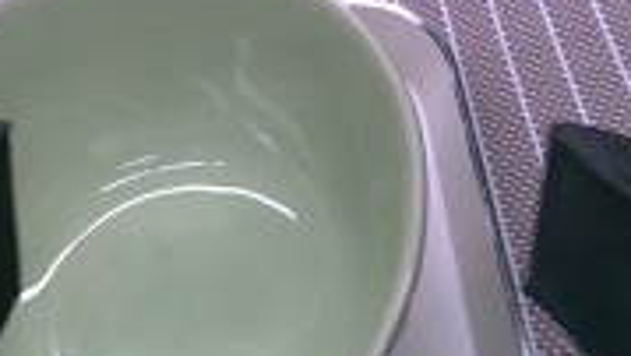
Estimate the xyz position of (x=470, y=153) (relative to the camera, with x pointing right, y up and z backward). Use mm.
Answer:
(34, 6, -176)

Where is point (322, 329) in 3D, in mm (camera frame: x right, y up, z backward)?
(1, -33, -172)

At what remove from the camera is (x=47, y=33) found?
16.5 centimetres

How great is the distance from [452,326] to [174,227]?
6.9 cm

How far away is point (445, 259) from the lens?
0.184m

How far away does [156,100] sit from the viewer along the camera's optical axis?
17.9 cm

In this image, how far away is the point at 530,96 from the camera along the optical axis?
20.5cm

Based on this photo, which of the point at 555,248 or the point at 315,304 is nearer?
the point at 555,248

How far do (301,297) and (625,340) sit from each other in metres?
0.098

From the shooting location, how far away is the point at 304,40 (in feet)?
0.501

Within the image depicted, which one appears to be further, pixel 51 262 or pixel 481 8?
pixel 481 8

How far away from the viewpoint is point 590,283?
91 mm

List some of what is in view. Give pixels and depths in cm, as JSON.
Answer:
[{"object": "pale green bowl", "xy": [174, 230], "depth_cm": 18.9}]

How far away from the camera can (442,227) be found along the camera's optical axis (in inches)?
7.40

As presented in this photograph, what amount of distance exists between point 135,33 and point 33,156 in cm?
4.0

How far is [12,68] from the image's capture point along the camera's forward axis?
0.166 metres

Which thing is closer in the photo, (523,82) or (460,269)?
(460,269)

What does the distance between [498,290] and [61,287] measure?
102mm
